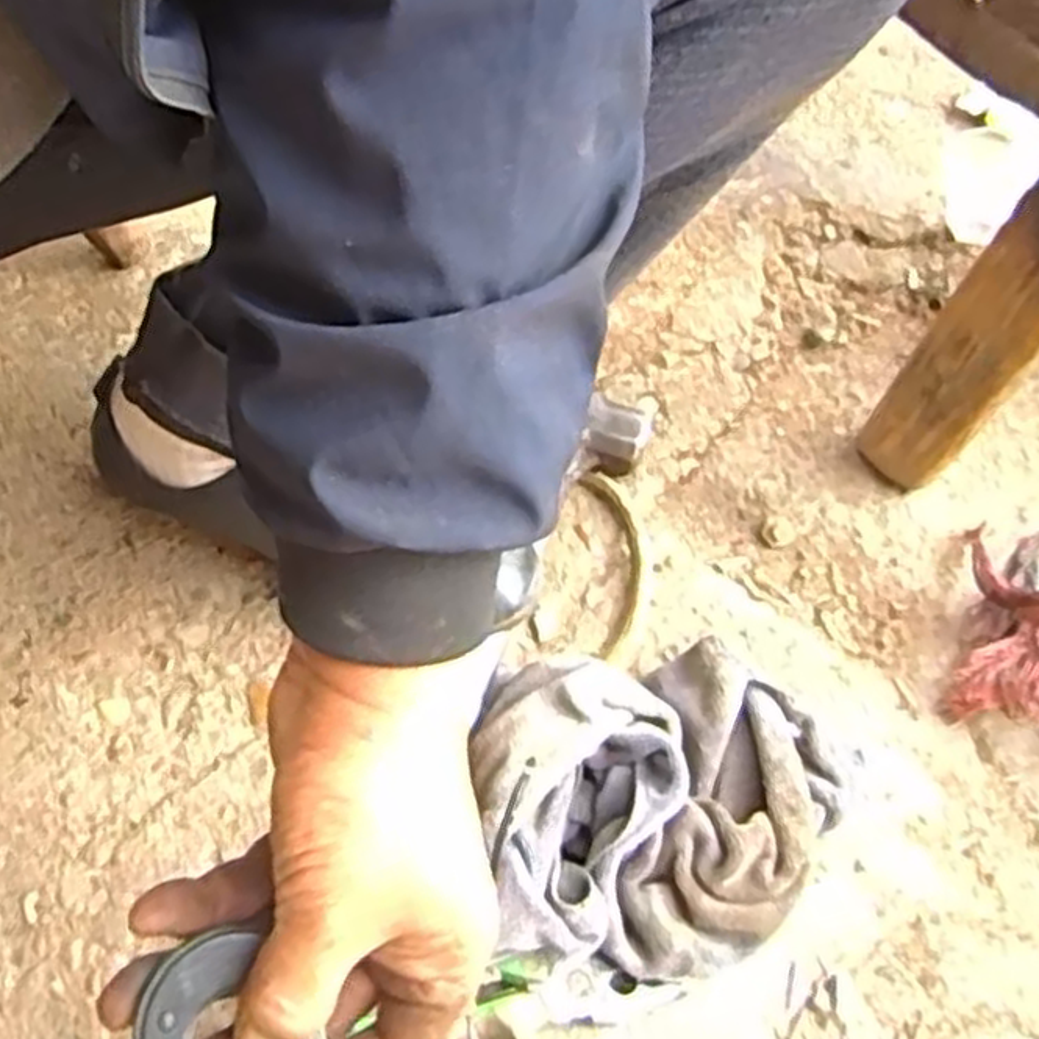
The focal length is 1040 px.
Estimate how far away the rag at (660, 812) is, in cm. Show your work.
Opposite edges: (478, 791), (850, 791)
Actual span ≈ 17.7 cm
Span in the image = 850 − 478 = 372 px
Distance = focal length × actual span ÷ span in the image = 1040 × 17.7 ÷ 372 = 49.5 cm
